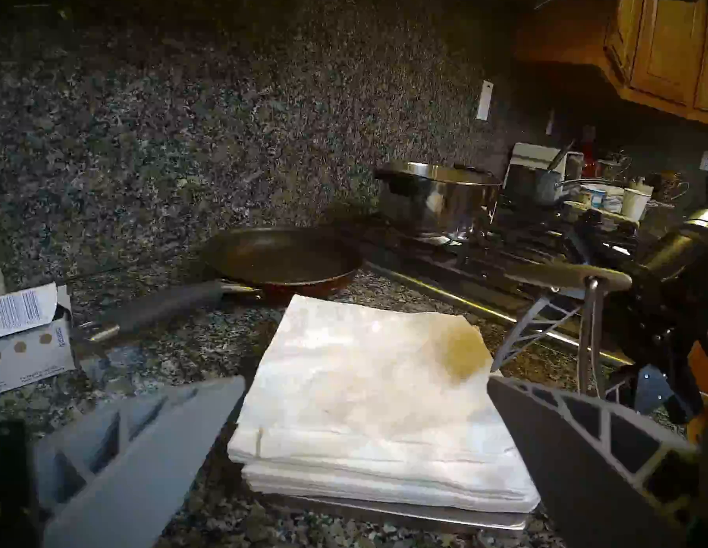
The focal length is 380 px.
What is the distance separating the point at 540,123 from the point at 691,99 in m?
0.809

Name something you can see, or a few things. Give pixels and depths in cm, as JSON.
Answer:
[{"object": "napkin holder", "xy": [407, 513], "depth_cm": 20.5}]

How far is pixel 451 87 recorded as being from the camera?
0.955m

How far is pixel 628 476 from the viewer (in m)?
0.057

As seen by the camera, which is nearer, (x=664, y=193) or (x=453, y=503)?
(x=453, y=503)

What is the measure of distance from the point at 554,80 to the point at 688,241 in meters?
1.536

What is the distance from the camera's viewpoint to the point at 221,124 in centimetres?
52.8

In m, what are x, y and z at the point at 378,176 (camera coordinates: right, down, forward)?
(0.037, -0.140, 0.549)

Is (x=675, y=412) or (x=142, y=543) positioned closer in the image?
(x=142, y=543)

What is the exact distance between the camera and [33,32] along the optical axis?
1.044 feet

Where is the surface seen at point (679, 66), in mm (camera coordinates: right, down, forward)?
(1505, -970, 1447)

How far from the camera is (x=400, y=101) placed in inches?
32.06

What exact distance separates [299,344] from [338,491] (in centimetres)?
11.7

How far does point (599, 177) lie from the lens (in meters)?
1.584

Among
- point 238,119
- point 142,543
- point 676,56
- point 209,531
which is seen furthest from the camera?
point 676,56

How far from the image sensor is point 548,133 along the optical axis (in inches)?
67.70

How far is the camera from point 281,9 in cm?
53.1

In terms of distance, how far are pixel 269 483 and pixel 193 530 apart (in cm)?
5.2
